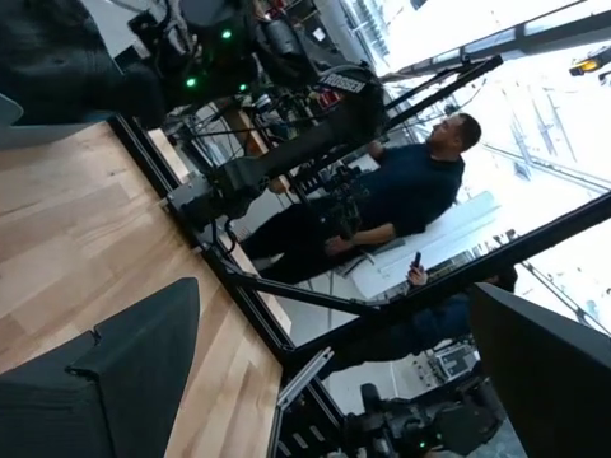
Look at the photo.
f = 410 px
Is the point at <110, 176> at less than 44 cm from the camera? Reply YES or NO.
NO

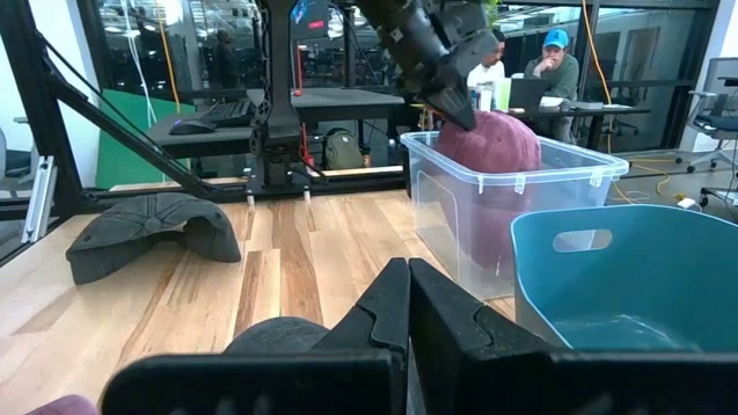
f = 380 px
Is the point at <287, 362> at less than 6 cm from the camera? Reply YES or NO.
YES

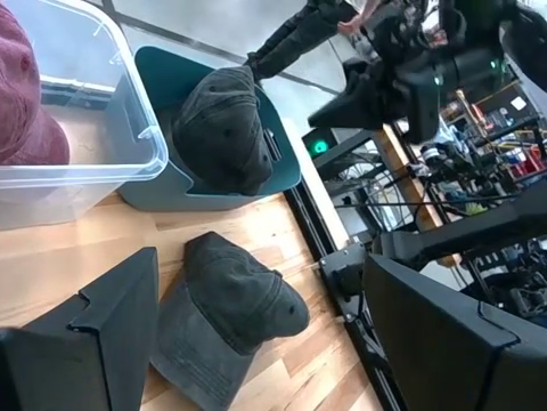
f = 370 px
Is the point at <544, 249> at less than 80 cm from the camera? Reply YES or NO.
NO

